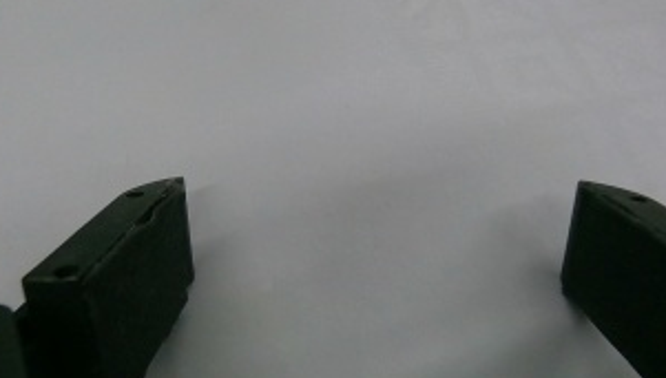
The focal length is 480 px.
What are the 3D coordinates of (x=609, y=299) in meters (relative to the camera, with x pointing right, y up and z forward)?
(0.048, -0.019, 0.083)

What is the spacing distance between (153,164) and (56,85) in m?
0.041

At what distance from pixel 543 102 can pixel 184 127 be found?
0.327 feet

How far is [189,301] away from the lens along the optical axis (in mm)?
111

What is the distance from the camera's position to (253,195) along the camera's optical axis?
0.398 ft

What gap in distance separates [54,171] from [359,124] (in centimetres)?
8.1

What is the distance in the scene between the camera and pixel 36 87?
13.5 centimetres

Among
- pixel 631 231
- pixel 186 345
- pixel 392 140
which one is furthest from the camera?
pixel 392 140

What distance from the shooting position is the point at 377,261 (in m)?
0.115

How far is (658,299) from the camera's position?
2.81 inches

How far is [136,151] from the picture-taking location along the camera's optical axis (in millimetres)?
126

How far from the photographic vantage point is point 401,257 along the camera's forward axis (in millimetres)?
115

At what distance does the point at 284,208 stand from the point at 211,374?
4.1 cm

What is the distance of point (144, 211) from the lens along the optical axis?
7.7 centimetres

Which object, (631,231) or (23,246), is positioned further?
(23,246)

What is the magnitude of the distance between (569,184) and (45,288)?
117mm

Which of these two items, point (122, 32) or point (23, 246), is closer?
point (23, 246)

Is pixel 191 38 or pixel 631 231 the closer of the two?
pixel 631 231

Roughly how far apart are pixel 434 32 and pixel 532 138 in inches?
1.72

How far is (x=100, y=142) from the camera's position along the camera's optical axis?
0.128 meters

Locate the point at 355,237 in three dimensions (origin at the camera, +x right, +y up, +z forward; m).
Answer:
(0.005, -0.012, 0.117)

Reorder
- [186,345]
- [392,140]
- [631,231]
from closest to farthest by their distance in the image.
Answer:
[631,231] → [186,345] → [392,140]

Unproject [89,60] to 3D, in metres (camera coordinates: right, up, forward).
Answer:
(-0.072, 0.038, 0.139)
